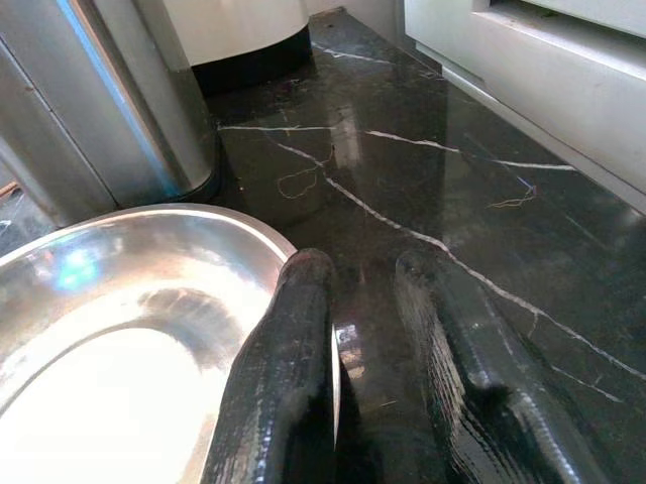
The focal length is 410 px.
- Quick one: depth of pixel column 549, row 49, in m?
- That's 0.27 m.
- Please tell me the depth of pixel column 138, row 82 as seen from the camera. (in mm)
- It's 203 mm away.
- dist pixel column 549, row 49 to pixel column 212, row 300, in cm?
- Close to 28 cm.
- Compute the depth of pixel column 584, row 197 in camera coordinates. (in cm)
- Its depth is about 19 cm.
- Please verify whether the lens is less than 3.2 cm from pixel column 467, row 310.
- no
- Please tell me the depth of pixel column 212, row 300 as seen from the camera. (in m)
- Its depth is about 0.18 m.
